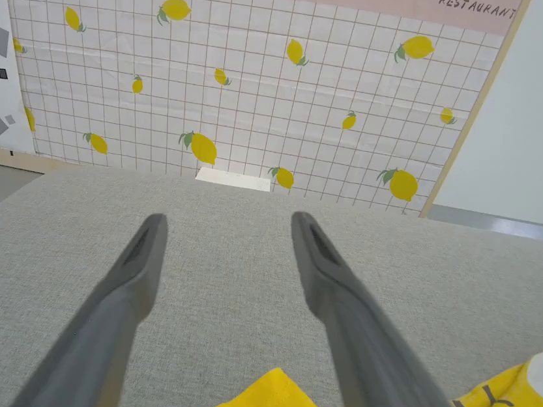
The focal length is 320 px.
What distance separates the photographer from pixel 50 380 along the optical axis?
50mm

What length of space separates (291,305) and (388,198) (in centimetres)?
81.7

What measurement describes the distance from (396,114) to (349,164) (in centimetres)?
17.3

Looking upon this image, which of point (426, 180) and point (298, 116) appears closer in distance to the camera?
point (298, 116)

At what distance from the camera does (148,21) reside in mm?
767

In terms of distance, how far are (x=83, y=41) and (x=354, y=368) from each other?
3.308 feet

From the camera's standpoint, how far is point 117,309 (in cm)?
6.8

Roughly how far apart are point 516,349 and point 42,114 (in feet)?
3.822

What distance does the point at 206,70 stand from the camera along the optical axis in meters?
0.833

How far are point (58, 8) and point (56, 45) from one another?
3.77 inches

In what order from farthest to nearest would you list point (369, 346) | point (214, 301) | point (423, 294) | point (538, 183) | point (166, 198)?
point (538, 183) > point (166, 198) > point (423, 294) > point (214, 301) > point (369, 346)

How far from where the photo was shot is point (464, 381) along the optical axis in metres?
0.253

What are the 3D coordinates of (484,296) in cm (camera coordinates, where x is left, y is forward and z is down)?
(-20.4, 34.3, 9.0)

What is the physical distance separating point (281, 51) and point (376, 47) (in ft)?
0.739

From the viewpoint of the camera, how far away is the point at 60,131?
918mm

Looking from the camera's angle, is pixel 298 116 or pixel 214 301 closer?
pixel 214 301

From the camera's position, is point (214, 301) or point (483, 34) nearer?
point (214, 301)

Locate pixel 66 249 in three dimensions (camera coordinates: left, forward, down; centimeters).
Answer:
(19.8, 28.1, 4.4)

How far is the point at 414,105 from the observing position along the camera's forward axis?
883 mm

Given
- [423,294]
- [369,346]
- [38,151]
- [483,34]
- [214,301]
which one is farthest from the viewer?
[38,151]

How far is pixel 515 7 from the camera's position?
0.773 metres

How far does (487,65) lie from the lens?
32.84 inches

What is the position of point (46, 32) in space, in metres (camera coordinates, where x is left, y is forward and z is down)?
(0.612, 0.769, -0.473)
